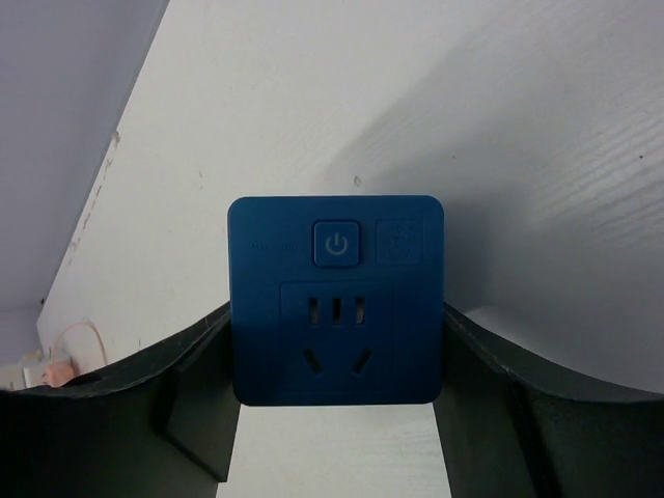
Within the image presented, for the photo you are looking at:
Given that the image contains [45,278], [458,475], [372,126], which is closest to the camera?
[458,475]

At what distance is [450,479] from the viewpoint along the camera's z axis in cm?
11.1

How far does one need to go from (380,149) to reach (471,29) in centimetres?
5.6

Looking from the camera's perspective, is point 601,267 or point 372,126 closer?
point 601,267

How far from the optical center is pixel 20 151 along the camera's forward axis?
1.307ft

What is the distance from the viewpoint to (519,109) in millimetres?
134

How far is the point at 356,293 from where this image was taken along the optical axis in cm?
11.1

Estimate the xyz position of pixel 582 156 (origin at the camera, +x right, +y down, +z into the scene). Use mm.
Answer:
(74, -30, 123)

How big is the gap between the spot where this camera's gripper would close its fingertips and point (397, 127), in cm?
7.7

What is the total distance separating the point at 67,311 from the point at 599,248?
69.5 centimetres

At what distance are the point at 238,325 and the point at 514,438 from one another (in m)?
0.074

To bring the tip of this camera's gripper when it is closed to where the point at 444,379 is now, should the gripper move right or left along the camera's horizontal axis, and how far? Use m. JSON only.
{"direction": "right", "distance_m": 0.031}

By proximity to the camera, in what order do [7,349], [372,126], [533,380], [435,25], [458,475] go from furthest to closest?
[7,349]
[372,126]
[435,25]
[458,475]
[533,380]

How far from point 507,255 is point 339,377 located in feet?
0.245

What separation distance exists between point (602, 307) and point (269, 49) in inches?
7.70

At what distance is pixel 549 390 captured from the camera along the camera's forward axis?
0.064 metres

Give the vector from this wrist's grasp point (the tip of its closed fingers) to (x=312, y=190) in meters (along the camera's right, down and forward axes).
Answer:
(-0.013, -0.051, 0.057)

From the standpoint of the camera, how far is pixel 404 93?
16.3 cm

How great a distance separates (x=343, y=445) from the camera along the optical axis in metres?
0.216

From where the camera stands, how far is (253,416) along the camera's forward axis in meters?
0.274

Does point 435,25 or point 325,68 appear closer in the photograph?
point 435,25

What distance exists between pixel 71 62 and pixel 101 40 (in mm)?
33

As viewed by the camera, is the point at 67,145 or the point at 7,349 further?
the point at 7,349

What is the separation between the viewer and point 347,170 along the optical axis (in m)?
0.189

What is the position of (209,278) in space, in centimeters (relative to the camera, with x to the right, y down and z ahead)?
(-9.4, 1.6, 29.1)

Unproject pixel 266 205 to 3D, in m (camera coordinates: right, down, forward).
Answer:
(-0.020, -0.013, 0.111)

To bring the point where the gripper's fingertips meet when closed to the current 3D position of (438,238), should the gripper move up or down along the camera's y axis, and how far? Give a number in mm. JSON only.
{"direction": "up", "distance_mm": 23}
